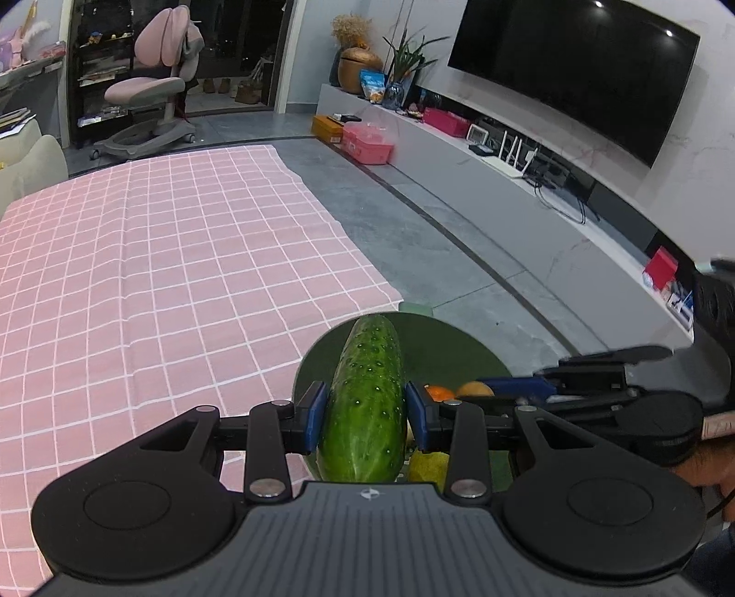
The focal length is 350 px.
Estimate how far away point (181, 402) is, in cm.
27.2
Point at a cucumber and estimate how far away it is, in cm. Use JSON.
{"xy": [361, 446], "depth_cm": 10.7}
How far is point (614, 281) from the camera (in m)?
1.099
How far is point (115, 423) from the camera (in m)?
0.235
